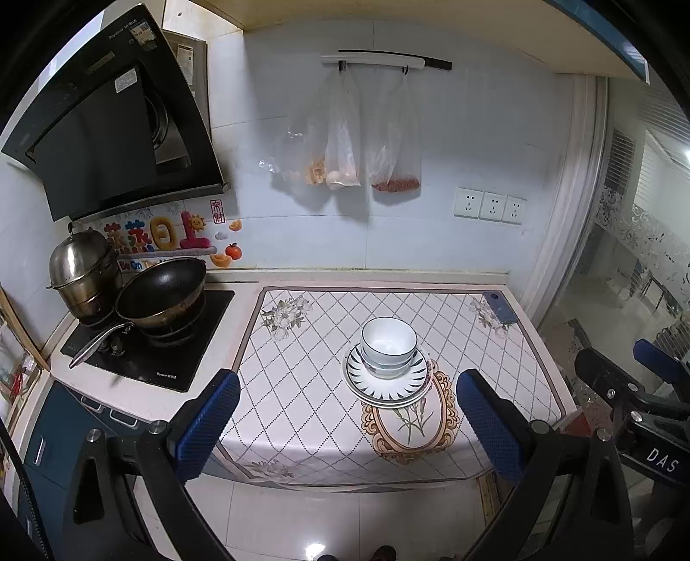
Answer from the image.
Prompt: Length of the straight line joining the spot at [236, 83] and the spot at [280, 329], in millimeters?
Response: Roughly 721 mm

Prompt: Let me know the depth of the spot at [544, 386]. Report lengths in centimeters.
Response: Roughly 54.2 cm

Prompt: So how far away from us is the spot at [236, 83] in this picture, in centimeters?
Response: Roughly 50.8 cm

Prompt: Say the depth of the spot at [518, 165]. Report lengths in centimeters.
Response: Roughly 63.5 cm

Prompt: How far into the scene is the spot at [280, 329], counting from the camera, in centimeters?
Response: Roughly 72.5 cm

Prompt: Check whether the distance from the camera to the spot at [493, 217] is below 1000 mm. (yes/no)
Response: Yes

